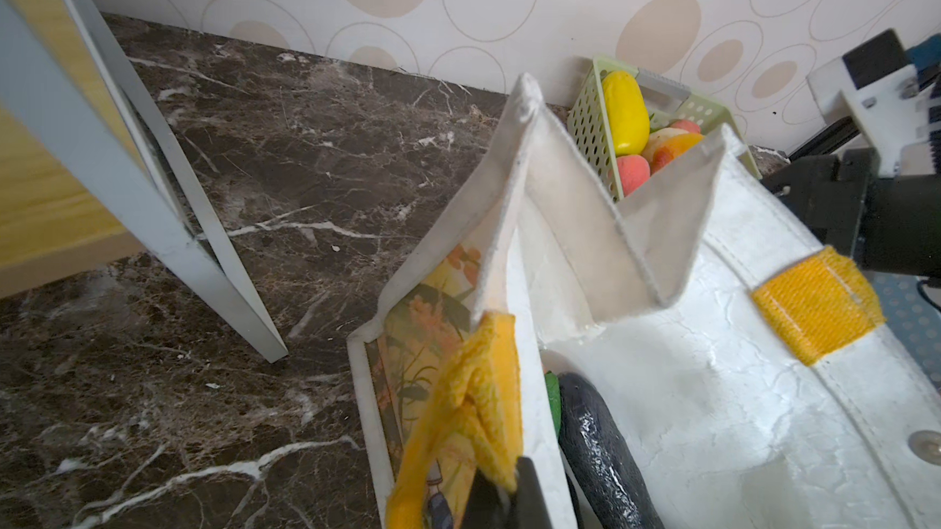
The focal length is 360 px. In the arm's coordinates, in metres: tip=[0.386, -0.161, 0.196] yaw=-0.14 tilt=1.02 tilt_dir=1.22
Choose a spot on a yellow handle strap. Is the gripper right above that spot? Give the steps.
Yellow handle strap: at (473, 406)
Spot straight below the gripper: (410, 493)
Gap right in the picture ≈ -0.014 m (as if seen from straight overhead; perspective puts the point's pixel right of the landing spot)
Gap up in the picture ≈ 0.013 m
Picture right, in the arm's axes = (cos(yaw), sin(yaw)) = (cos(-0.14), sin(-0.14)) = (0.990, -0.140)
Picture up, in the arm's axes = (-sin(yaw), cos(yaw)) = (0.140, 0.990)
Move = gap right * picture right + gap up * picture up = -0.014 * (0.990, -0.140) + 0.013 * (0.140, 0.990) = (-0.012, 0.015) m
Goal = tip + move = (0.386, -0.161) + (-0.012, 0.015) = (0.374, -0.146) m
Distance to move = sqrt((-0.012)^2 + 0.015^2) = 0.019 m
Lined up (within 0.02 m)? 0.019 < 0.02, so yes
